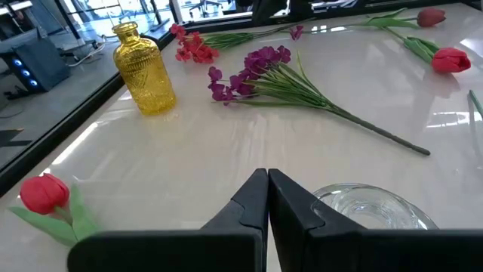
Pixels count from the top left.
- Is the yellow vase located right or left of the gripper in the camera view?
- left
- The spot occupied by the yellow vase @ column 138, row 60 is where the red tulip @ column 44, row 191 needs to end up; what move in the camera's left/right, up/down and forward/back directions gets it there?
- 2.3 inches right / 6.3 inches up / 3.5 inches forward
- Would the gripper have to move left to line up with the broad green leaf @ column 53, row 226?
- yes
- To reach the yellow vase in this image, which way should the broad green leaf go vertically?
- up
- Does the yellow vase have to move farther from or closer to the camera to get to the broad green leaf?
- closer
